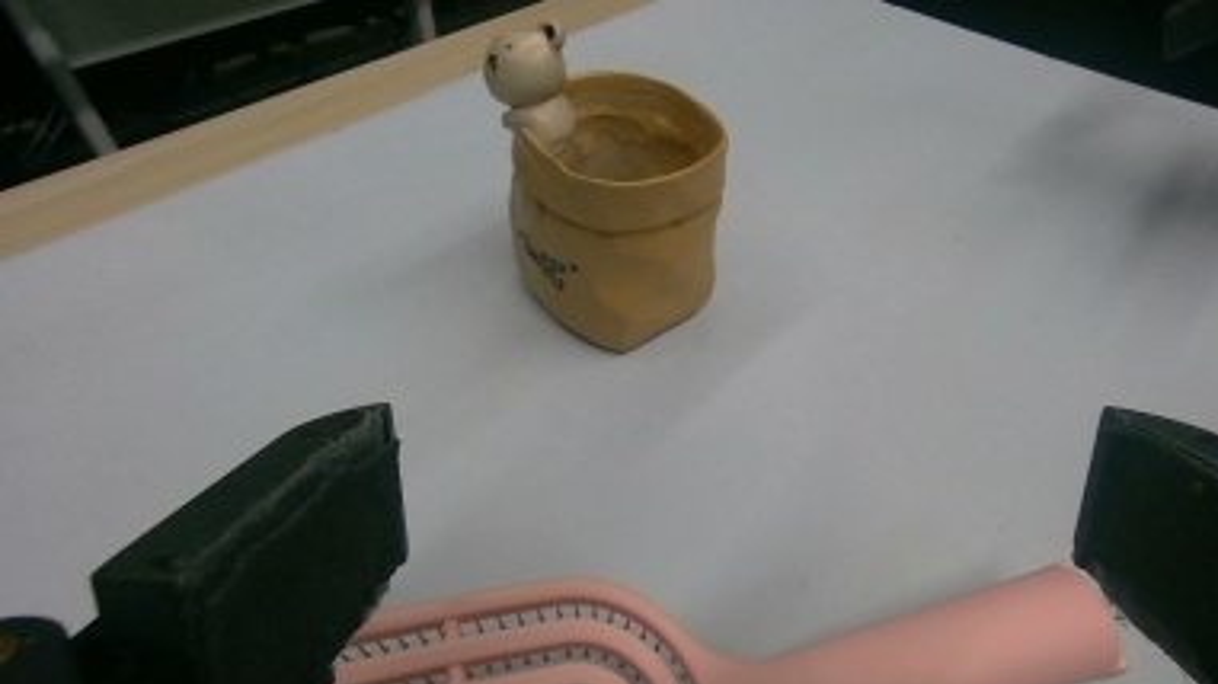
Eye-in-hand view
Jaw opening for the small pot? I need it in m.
0.078 m
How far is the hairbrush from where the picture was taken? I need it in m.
0.170 m
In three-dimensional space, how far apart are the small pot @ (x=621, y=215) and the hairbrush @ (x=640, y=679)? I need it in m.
0.138 m
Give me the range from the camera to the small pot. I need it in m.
0.224 m
